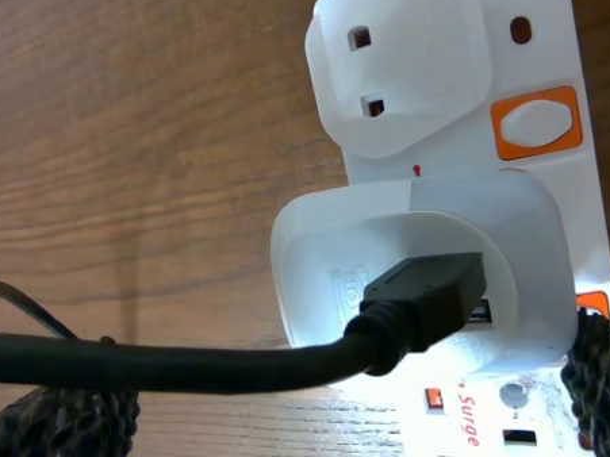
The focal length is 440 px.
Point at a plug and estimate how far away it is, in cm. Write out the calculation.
Position in the image: (398, 50)
Edge pixels: (312, 75), (487, 42)
Apparent size = sqrt((487 - 312)**2 + (75 - 42)**2) = 178 px
Real size ~ 4.8 cm
Distance from the camera = focal length * real size / apparent size = 440 * 4.8 / 178 = 11.9 cm
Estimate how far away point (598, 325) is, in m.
0.089
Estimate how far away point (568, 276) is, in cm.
9.0
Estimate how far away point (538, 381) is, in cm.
12.2
